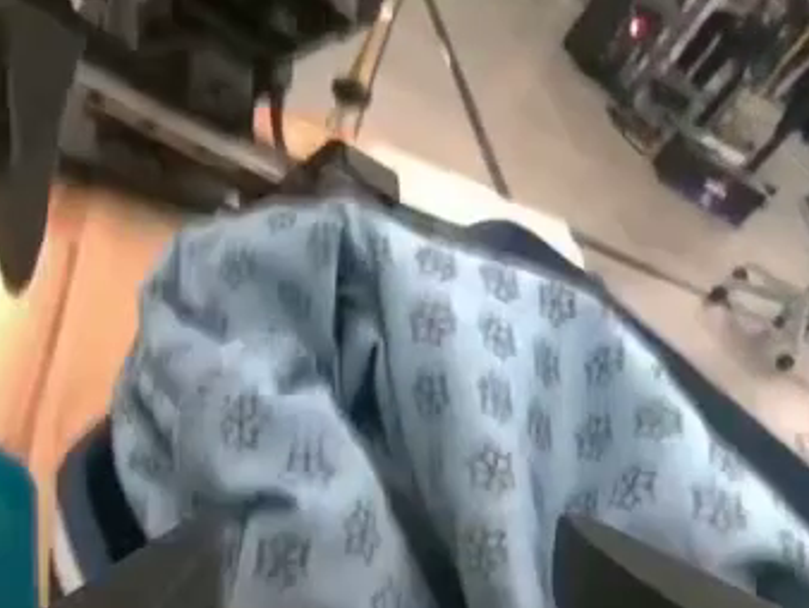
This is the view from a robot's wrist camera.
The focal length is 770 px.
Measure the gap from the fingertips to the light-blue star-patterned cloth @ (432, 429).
0.051 meters
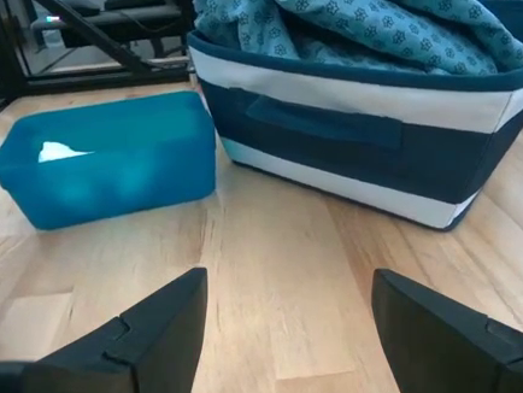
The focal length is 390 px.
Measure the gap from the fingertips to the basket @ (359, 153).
0.211 meters
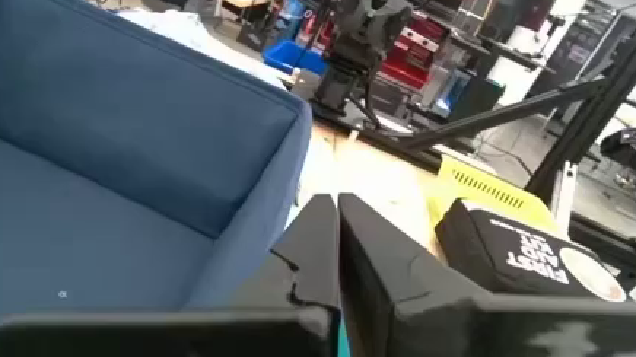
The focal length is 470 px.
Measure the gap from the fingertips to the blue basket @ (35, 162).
0.331 meters
